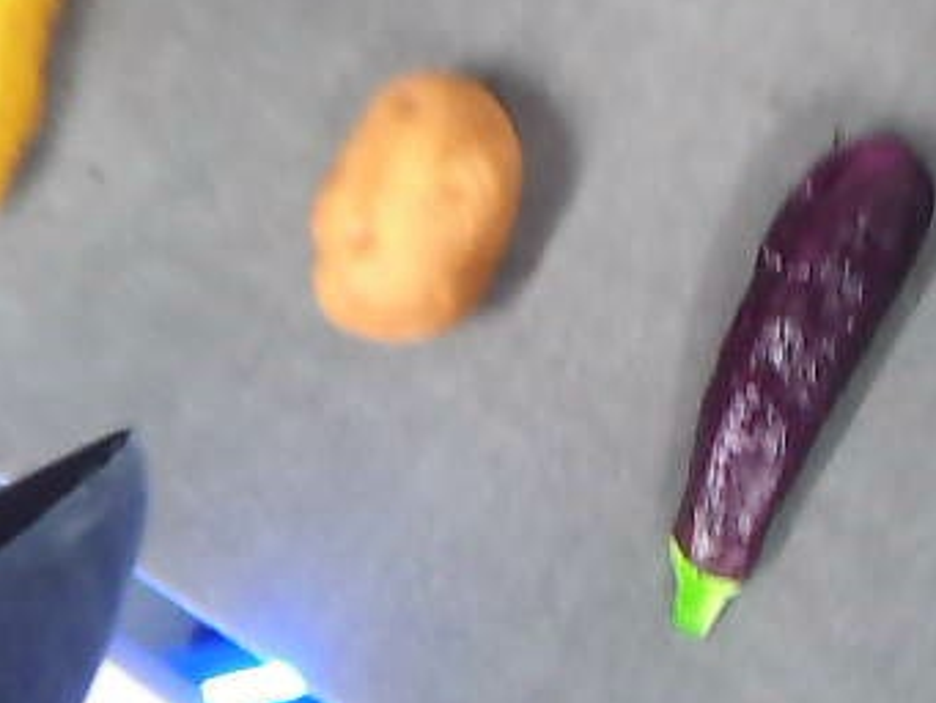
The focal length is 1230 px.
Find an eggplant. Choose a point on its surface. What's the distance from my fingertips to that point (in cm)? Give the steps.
Where the fingertips would meet: pixel (586, 463), depth ≈ 13.4 cm
Eggplant: pixel (802, 344), depth ≈ 37.4 cm
Forward = object depth − fingertip depth = 37.4 − 13.4 = 24.0 cm
Right of the fingertips ≈ 6.5 cm
Down from the fingertips ≈ 1.0 cm
Distance = √(forward² + right² + down²) = √(24.0² + 6.5² + 1.0²) = 24.9 cm
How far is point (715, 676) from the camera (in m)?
0.40
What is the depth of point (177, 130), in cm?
46.5
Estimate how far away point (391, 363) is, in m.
0.43
